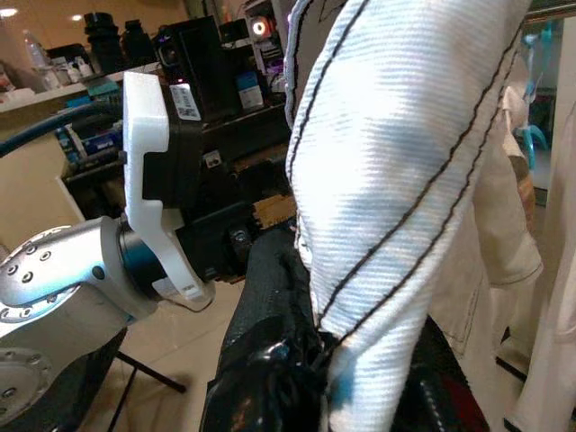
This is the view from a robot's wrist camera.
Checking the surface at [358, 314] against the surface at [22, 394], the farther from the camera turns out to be the surface at [22, 394].
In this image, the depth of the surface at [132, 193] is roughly 0.138 meters.
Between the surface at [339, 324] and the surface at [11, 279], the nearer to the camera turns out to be the surface at [339, 324].
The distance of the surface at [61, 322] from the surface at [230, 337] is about 0.147 meters.
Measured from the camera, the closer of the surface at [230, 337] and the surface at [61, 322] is the surface at [230, 337].
